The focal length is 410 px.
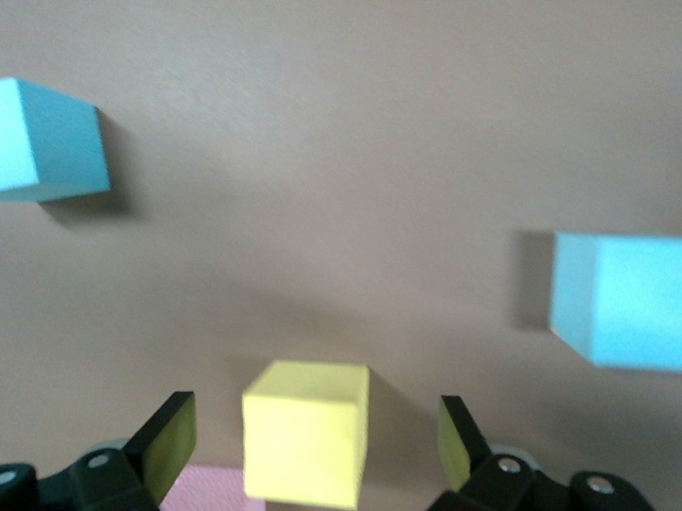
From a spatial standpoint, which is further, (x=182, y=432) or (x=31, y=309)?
(x=31, y=309)

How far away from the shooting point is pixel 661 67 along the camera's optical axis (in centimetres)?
23.5

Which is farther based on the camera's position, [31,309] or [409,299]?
[31,309]

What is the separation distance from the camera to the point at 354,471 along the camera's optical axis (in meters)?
0.221

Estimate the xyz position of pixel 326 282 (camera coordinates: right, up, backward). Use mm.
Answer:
(-12, -15, -274)

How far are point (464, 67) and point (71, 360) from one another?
0.341 m

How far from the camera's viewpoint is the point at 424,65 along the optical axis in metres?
0.252

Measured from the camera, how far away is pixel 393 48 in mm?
254

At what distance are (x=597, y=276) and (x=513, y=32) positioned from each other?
0.152m

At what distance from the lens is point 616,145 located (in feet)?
0.794

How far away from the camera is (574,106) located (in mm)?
243

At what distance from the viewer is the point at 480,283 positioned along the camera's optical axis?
260mm

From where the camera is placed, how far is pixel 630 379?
0.831 feet

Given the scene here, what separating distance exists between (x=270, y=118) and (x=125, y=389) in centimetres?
22.1

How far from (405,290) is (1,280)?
0.300 meters

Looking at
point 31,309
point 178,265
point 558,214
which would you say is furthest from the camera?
point 31,309

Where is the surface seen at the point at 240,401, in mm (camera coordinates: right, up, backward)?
(-73, -100, -290)
